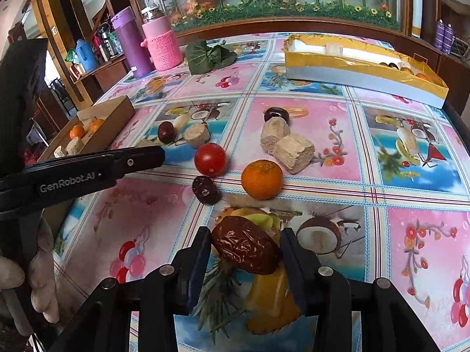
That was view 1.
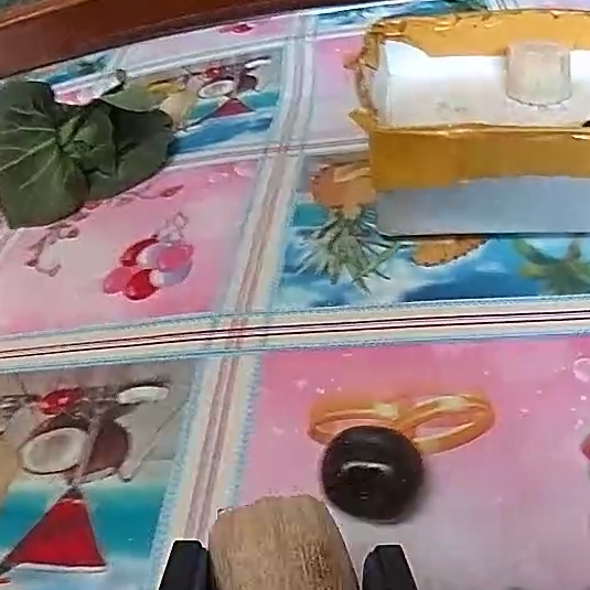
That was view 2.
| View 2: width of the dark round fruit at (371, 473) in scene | 2.7 centimeters. |
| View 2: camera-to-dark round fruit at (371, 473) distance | 16.4 centimeters. |
